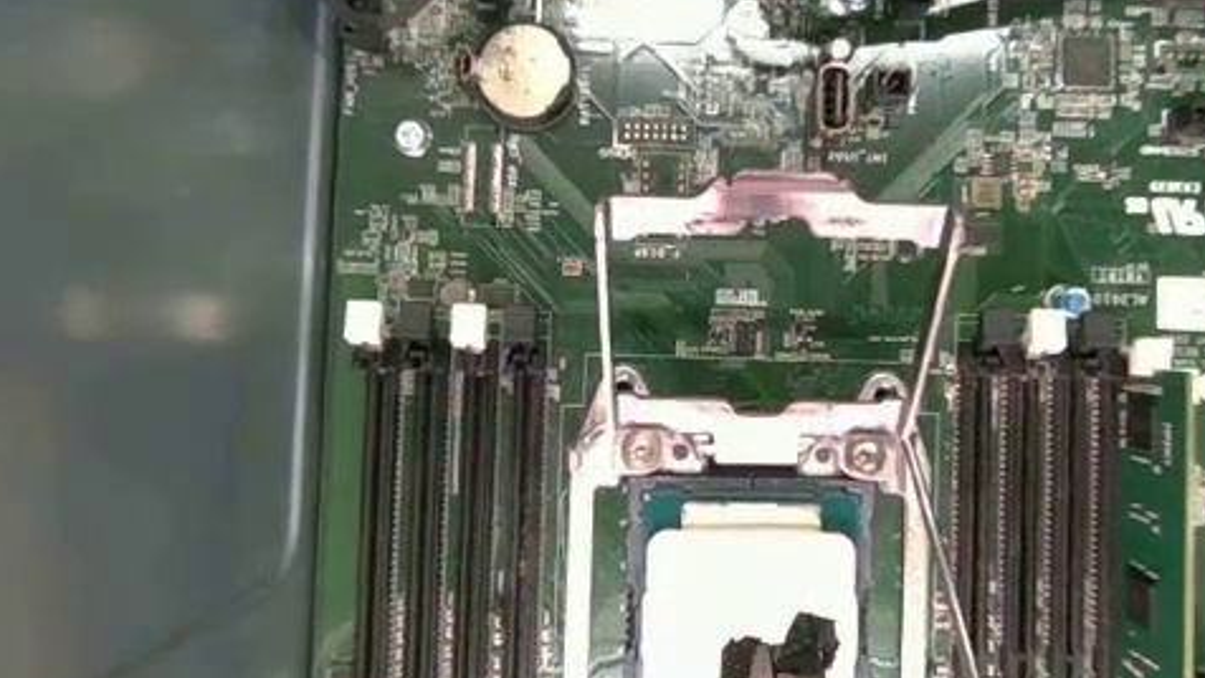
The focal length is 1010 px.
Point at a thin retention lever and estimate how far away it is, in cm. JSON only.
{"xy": [930, 350], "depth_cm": 21.4}
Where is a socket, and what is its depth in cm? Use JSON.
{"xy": [742, 451], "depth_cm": 20.8}
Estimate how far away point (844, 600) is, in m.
0.20
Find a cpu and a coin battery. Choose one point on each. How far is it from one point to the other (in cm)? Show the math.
Cpu: at (742, 598), depth ≈ 20.4 cm
Coin battery: at (520, 72), depth ≈ 21.2 cm
Difference in the image plane ≈ 11.8 cm
Depth difference = 21.2 - 20.4 = 0.8 cm
Straight-line distance = √(difference in the image plane² + depth difference²) = √(11.8² + 0.8²) = 11.8 cm
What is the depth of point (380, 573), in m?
0.20
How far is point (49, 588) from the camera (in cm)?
12.5
